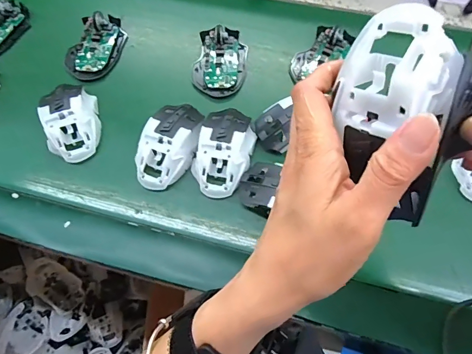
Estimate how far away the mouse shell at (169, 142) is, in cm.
45.6
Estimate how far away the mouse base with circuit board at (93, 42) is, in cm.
54.0
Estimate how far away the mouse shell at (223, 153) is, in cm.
45.0
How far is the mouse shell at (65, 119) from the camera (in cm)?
47.8
